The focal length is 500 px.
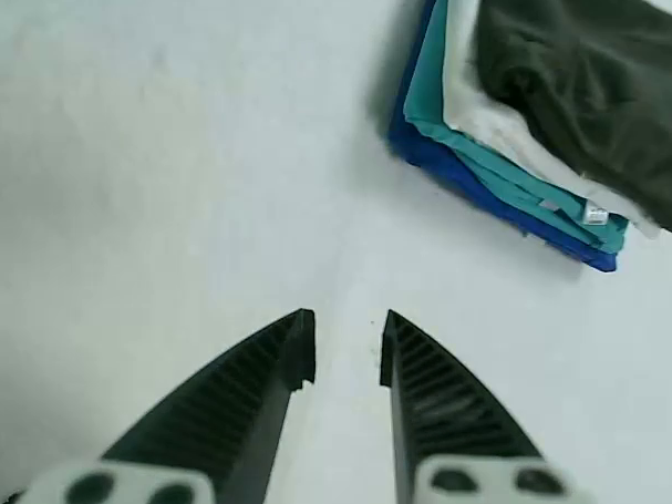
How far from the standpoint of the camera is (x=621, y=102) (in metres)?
0.254

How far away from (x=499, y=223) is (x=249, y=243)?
160 millimetres

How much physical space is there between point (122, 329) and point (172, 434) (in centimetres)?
16.4

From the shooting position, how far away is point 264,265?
10.32 inches

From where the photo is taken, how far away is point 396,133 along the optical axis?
286 mm

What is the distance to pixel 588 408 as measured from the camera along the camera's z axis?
0.319 metres

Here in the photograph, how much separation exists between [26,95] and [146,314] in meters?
0.117

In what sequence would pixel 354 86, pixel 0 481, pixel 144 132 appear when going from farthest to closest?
pixel 354 86, pixel 144 132, pixel 0 481

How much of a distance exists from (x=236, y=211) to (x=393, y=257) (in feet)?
0.305

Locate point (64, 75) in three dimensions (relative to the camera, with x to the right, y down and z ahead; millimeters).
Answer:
(-131, -85, 244)

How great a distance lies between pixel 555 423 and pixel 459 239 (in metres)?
0.129

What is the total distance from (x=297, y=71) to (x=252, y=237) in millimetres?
101

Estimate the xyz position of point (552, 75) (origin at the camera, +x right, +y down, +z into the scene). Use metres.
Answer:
(0.106, -0.086, 0.243)

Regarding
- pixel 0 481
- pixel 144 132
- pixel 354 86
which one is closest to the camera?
pixel 0 481

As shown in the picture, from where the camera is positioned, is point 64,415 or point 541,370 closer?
point 64,415

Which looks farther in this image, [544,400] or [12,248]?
[544,400]

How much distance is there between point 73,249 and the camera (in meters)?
0.234

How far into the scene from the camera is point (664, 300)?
1.168 ft

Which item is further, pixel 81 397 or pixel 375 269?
pixel 375 269

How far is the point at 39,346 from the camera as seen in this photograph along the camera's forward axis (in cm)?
22.3

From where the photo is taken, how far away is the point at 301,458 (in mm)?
253

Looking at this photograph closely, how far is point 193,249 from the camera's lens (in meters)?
0.251

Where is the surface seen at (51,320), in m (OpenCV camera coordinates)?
(-0.127, 0.031, 0.226)
